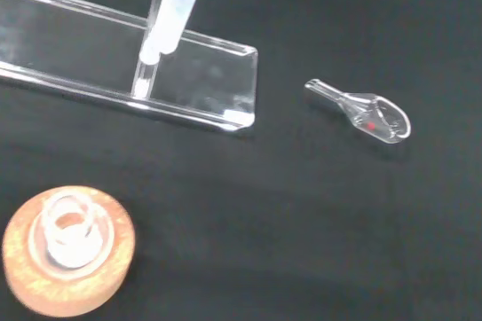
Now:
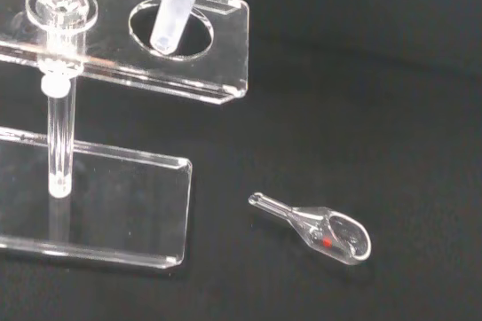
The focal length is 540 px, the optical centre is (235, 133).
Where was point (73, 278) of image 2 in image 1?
[161, 127]
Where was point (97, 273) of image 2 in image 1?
[180, 126]
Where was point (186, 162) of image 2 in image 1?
[252, 50]
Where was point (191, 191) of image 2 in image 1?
[256, 73]
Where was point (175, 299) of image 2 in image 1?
[245, 152]
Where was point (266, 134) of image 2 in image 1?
[319, 36]
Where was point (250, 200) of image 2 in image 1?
[307, 85]
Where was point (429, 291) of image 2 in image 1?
[457, 172]
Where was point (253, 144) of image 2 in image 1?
[307, 44]
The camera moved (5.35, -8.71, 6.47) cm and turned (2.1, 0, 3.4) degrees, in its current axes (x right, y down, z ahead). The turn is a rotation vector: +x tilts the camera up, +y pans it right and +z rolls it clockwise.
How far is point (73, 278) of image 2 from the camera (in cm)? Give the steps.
In image 1: (161, 127)
Lens distortion: small
With the camera's turn undone = (161, 127) rotated by (-2.1, 0, -3.4) degrees = (161, 151)
Shift in y = 151 - 278 = -127 px
Pixels from centre = 151 - 133 = 18 px
Depth = (focal length · move down - pixels from centre · move ahead) / shift = (540 · (-8.71) - 18 · 6.47) / (-127) = (-4703.4 - 116.46) / (-127) = -4819.86 / (-127) = 38.0 cm
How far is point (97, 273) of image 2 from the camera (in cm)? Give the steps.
In image 1: (180, 126)
Lens distortion: small
With the camera's turn undone = (180, 126) rotated by (-2.1, 0, -3.4) degrees = (180, 149)
Shift in y = 149 - 273 = -124 px
Pixels from centre = 149 - 133 = 16 px
Depth = (focal length · move down - pixels from centre · move ahead) / shift = (540 · (-8.71) - 16 · 6.47) / (-124) = (-4703.4 - 103.52) / (-124) = -4806.92 / (-124) = 38.8 cm
